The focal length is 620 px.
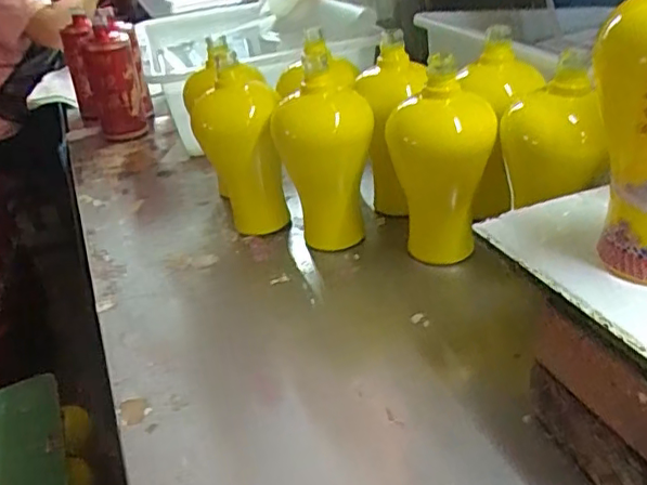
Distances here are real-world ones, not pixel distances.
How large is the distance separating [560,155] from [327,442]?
0.331 m

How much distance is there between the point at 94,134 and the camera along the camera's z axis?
3.652ft

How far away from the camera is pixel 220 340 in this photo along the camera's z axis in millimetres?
612

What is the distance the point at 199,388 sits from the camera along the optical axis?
0.554 metres

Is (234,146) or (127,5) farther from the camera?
(127,5)

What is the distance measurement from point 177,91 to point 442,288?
50.7 cm

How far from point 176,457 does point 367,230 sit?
38.0 cm

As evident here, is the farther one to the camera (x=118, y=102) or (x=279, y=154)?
(x=118, y=102)

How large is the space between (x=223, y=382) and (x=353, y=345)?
12.2 cm

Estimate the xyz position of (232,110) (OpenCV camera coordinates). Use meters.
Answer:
(-0.100, -0.145, 0.686)

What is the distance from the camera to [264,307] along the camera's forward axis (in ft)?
2.118

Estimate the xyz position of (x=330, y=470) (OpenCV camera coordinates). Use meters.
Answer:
(0.005, 0.167, 0.458)

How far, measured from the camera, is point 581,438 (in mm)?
416

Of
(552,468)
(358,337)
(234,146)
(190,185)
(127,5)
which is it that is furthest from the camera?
(127,5)

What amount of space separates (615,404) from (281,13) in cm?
93.6

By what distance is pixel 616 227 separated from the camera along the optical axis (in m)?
0.405

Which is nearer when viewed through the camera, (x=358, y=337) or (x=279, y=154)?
(x=358, y=337)

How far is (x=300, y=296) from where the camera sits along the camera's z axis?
2.153ft

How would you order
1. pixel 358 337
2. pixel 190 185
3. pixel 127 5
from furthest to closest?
pixel 127 5 > pixel 190 185 > pixel 358 337

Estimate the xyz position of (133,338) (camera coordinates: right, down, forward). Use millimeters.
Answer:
(-189, 96, 622)

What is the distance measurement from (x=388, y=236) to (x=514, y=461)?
34.3 centimetres

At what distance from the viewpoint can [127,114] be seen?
1047 millimetres

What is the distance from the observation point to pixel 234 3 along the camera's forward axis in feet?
3.644
